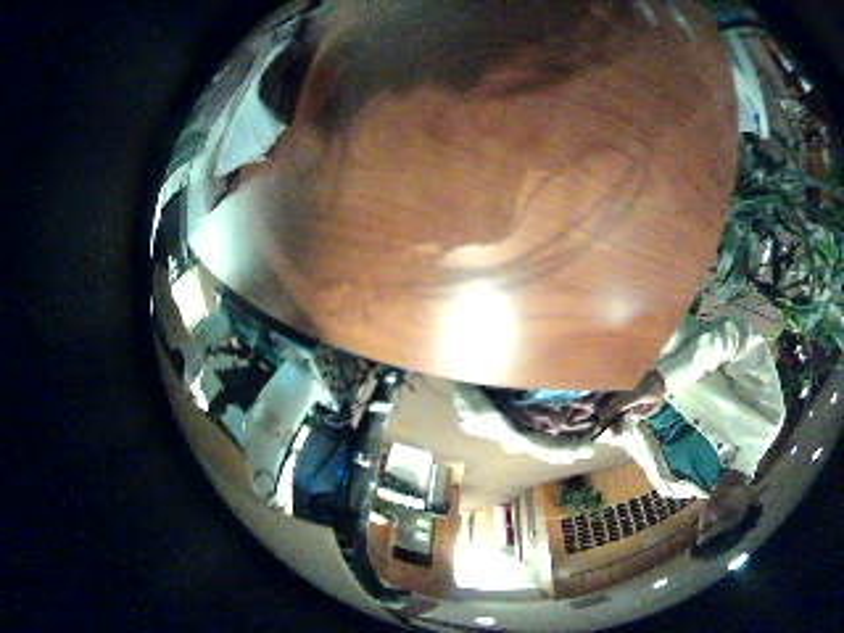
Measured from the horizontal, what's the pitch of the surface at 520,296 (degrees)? around 0 deg
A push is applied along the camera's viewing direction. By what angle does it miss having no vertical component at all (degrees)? around 49 deg
